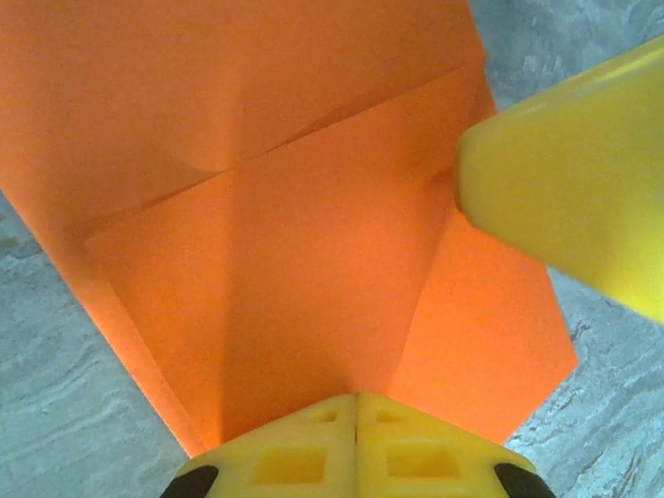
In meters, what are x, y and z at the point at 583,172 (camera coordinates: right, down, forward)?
(0.033, -0.010, 0.057)

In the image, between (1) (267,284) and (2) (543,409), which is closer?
(1) (267,284)

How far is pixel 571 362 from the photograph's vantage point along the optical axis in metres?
0.13

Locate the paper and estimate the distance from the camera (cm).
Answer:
(295,242), 8.3 cm

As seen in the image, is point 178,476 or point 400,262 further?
point 400,262

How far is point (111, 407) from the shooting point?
0.07m

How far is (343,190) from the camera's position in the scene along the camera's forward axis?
0.09 meters

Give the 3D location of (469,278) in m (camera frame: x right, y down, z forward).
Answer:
(0.033, 0.007, 0.105)

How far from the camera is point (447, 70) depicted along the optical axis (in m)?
0.10

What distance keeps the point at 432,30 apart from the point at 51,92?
0.242ft

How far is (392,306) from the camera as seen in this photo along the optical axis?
9.5 centimetres

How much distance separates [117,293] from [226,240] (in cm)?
1.9

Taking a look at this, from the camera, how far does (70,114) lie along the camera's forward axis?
0.07m

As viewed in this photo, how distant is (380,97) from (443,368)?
63 millimetres

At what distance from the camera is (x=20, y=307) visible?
2.58 inches

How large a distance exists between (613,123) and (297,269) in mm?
55

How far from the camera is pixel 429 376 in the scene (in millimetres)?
102

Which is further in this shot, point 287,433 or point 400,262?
point 400,262
